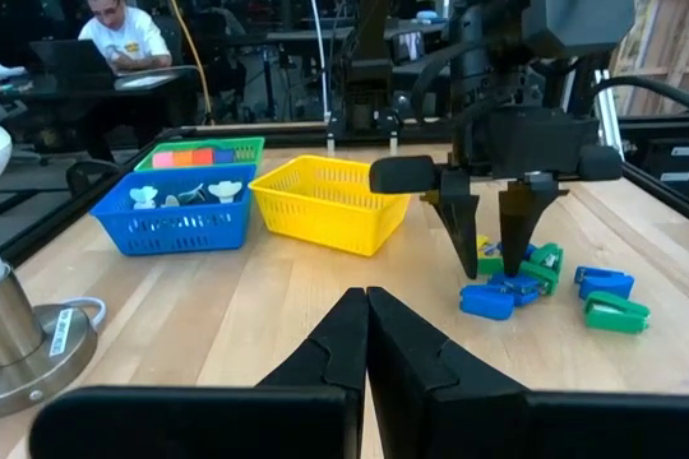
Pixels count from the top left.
Is the blue basket at <197, 227> to the right of the yellow basket at <318, 204> or to the left of it, in the image? -> Left.
quick depth q: does the yellow basket at <318, 204> need to go farther from the cam or closer to the cam to get to the green basket at <248, 147>? -> Farther.
From the green basket at <248, 147>, which vertical direction in the image leads to the blue basket at <197, 227>? Say up or down. -> Down.
Is the blue basket at <197, 227> thinner than 10 centimeters across? -> No.
